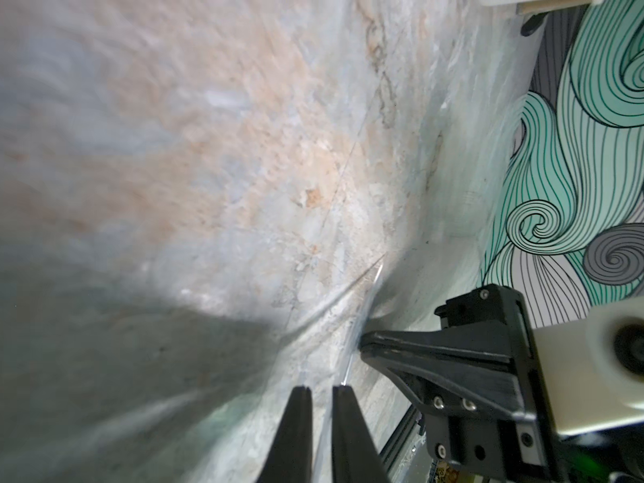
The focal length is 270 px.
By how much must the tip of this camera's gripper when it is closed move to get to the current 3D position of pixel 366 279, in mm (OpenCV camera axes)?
(24, -33, 50)

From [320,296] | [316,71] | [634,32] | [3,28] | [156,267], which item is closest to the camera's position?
[3,28]

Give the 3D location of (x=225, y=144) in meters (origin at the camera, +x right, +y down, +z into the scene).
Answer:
(-0.023, -0.022, 0.065)

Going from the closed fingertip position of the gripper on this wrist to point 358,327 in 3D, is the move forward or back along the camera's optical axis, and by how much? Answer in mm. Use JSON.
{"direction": "forward", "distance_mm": 57}

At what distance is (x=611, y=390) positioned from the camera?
4.47 inches

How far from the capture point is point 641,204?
53.5 centimetres

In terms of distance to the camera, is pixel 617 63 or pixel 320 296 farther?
pixel 617 63

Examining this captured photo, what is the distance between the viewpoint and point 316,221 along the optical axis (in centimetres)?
9.9

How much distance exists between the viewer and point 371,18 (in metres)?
0.098

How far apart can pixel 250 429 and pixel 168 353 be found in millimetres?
50

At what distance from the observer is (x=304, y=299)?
0.105m

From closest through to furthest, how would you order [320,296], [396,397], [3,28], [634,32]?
[3,28] < [320,296] < [396,397] < [634,32]

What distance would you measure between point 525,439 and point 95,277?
0.203 meters

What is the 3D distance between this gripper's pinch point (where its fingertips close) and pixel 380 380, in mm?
131

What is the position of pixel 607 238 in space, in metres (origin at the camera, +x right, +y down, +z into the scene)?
(0.594, -0.007, 0.564)

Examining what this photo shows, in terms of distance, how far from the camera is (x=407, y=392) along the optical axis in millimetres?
177

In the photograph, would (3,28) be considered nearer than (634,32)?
Yes

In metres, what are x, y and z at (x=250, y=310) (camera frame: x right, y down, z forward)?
(-0.022, 0.020, 0.083)

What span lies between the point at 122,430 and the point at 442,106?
212 mm

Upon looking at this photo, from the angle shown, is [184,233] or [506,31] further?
[506,31]

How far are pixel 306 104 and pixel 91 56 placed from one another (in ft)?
0.170

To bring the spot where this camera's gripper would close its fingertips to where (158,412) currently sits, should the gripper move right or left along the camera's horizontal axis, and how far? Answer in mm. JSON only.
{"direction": "left", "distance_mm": 40}

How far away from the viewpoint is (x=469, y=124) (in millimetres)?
245

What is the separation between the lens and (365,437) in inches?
2.71

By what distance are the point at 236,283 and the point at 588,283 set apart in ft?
2.591

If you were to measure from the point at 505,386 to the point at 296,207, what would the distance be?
0.143 metres

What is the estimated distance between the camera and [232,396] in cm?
8.5
